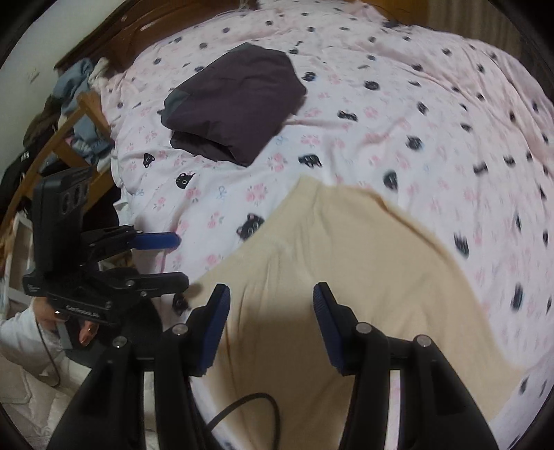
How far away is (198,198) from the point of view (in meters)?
0.262

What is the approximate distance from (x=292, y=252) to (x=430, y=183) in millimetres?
214

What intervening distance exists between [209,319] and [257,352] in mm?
108

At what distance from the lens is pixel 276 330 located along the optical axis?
0.565 ft

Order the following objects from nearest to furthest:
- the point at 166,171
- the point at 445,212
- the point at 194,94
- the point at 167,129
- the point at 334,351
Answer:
the point at 334,351, the point at 445,212, the point at 194,94, the point at 166,171, the point at 167,129

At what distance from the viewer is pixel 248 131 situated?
25.1cm

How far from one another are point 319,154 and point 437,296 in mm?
226

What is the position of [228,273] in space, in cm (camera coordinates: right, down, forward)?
(-4.3, 4.1, 20.9)

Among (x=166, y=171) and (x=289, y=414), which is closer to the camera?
(x=289, y=414)

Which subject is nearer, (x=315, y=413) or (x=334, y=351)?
(x=334, y=351)

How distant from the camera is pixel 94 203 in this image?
0.598 m

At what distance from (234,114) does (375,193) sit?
0.198 m

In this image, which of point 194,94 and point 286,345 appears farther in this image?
point 194,94

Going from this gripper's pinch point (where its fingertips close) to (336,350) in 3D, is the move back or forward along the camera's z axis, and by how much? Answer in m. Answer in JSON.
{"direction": "back", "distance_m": 0.057}

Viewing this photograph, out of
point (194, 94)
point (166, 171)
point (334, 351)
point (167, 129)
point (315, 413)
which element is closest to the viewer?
point (334, 351)

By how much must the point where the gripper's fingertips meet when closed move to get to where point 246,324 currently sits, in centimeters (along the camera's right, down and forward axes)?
(-2.4, 4.7, 5.1)

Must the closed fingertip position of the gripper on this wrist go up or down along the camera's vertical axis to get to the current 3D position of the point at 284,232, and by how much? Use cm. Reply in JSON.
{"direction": "up", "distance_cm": 3.7}

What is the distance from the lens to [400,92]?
12.66 inches

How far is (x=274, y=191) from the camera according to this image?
9.72 inches

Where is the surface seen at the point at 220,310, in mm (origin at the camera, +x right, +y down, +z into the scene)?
(-25, 38, 98)

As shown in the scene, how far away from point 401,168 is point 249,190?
0.206 m

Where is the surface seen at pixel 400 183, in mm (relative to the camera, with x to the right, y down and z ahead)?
(163, -62, 229)

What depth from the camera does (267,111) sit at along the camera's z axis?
26.0 cm

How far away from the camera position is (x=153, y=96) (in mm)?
403

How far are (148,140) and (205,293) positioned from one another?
32.9cm

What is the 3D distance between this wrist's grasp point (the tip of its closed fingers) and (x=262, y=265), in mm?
69

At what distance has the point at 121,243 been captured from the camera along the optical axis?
0.632ft
